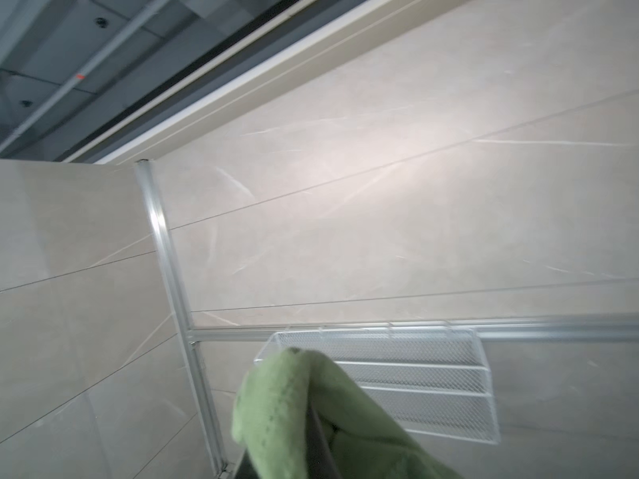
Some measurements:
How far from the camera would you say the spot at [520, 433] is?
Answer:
Roughly 54 cm from the viewpoint.
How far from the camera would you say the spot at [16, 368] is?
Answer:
Roughly 47 cm from the viewpoint.
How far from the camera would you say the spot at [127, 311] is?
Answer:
Roughly 67 cm from the viewpoint.
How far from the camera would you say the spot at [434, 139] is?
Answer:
Roughly 53 cm from the viewpoint.
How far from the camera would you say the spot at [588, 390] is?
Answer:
Roughly 50 cm from the viewpoint.
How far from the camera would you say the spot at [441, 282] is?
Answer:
Roughly 55 cm from the viewpoint.
